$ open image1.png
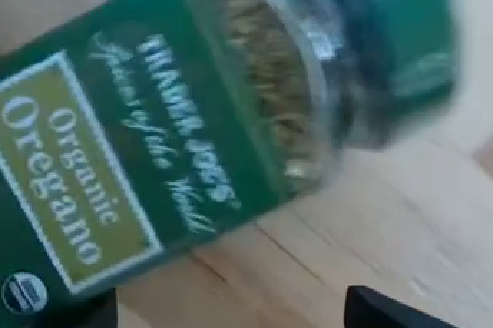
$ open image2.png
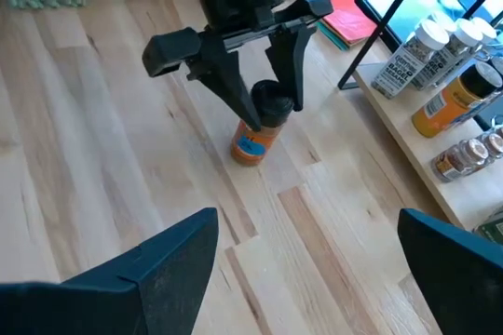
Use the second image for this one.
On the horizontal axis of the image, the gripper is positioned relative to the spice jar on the left.
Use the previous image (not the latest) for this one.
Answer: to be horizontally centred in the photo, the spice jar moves right.
